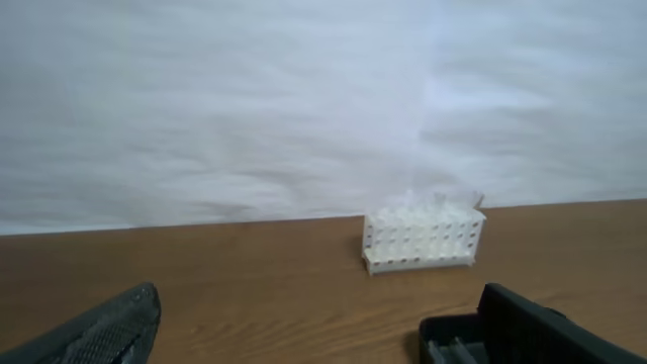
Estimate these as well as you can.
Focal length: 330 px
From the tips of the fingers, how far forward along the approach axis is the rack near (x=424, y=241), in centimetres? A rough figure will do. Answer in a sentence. Only counting the approach direction, the rack near (x=424, y=241) is forward of the fingertip plane by 35 centimetres.
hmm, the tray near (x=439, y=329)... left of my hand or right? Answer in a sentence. To reach the tray near (x=439, y=329), the hand has to go right.
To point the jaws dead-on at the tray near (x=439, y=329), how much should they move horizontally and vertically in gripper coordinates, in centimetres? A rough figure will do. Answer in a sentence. In the gripper's own frame, pointing the fingers straight at the tray near (x=439, y=329) calls for a shift of 13 centimetres to the right and 24 centimetres down.
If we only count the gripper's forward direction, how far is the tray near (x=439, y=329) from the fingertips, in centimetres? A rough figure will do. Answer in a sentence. Measured along the approach axis, the fingertips are short of the tray near (x=439, y=329) by 19 centimetres.
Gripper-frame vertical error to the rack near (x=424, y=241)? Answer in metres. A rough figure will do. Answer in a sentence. The gripper's vertical error to the rack near (x=424, y=241), expressed in its own frame, is 0.23 metres down.
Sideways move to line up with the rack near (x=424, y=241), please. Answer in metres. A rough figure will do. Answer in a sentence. To be in line with the rack near (x=424, y=241), the fingertips should slide 0.16 metres to the right.
